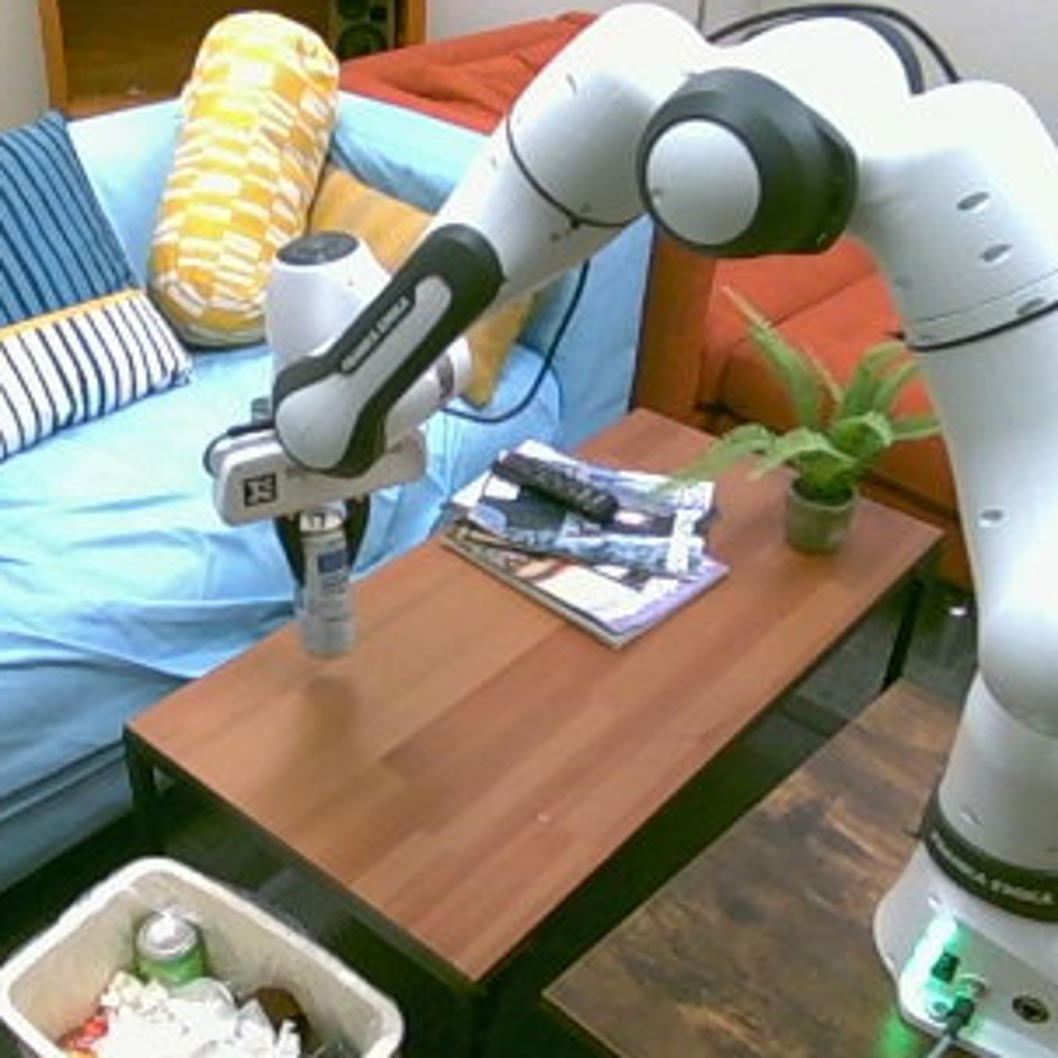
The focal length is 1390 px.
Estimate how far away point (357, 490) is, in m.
1.259
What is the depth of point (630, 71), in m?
0.822
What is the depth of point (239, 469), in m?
1.189
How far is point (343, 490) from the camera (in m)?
1.252
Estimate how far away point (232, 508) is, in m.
1.213
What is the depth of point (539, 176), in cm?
88.5
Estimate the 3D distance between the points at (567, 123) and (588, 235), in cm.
7.9
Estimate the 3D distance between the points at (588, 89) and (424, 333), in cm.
19.6
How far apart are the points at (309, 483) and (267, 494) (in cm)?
3.9
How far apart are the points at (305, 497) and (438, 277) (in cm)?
35.5
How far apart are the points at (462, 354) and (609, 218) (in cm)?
22.3
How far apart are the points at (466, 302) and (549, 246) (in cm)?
6.6
